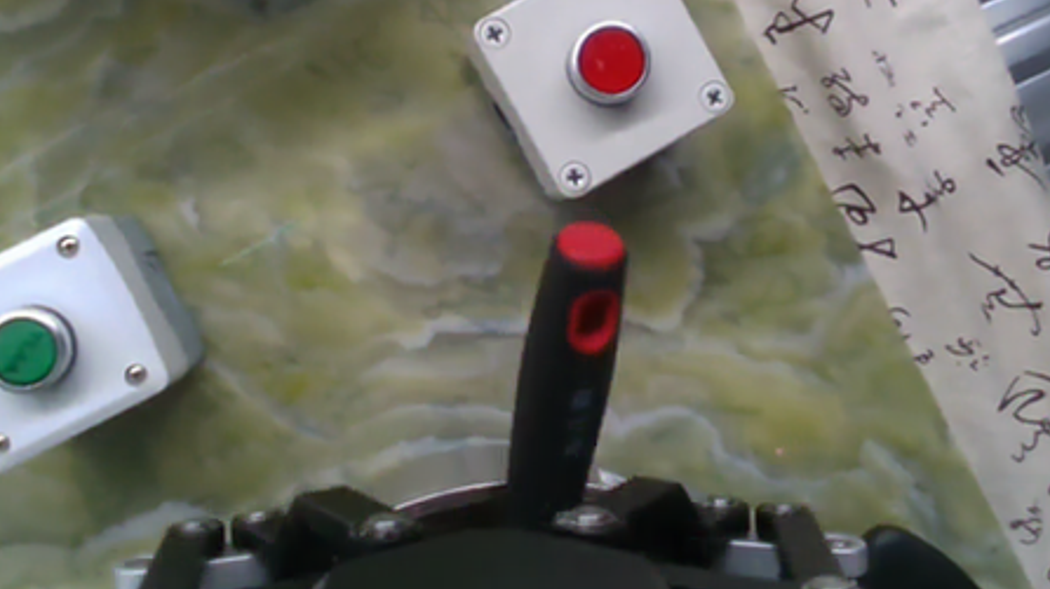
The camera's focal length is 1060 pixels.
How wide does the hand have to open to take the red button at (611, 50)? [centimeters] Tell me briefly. The estimated width of the red button at (611, 50) is 2.5 cm.
